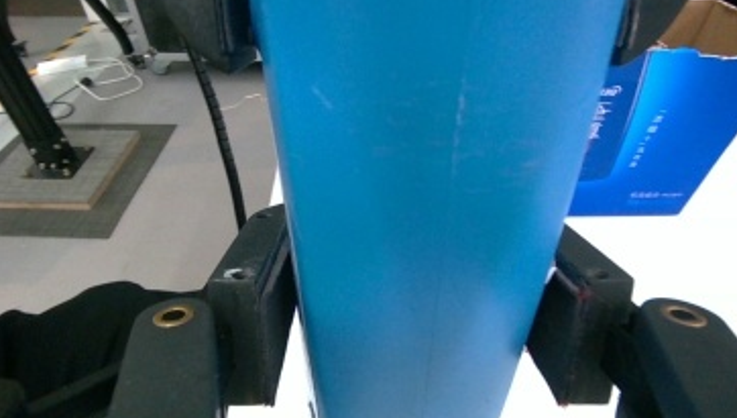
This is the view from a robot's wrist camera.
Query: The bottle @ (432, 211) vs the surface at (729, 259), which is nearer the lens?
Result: The bottle @ (432, 211) sits closer.
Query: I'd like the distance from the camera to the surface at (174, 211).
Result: About 149 centimetres.
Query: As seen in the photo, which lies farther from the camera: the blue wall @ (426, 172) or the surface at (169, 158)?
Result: The surface at (169, 158) is more distant.
